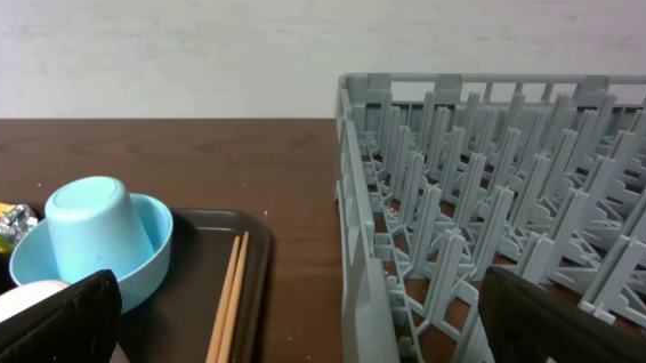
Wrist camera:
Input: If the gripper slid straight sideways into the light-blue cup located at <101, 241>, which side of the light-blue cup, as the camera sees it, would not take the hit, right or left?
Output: left
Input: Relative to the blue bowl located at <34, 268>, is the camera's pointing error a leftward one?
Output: no
